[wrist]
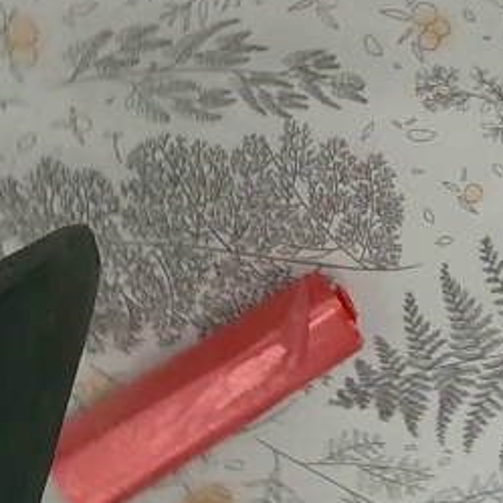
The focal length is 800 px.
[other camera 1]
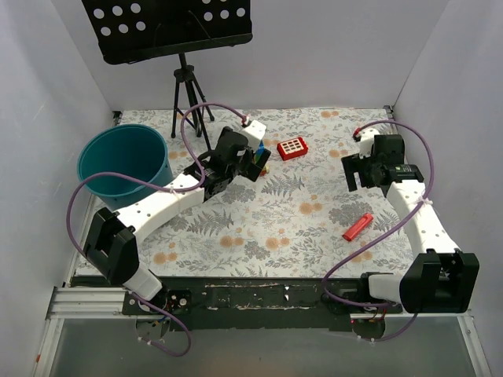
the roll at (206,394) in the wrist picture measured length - 12 centimetres
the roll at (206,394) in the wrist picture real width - 3 centimetres
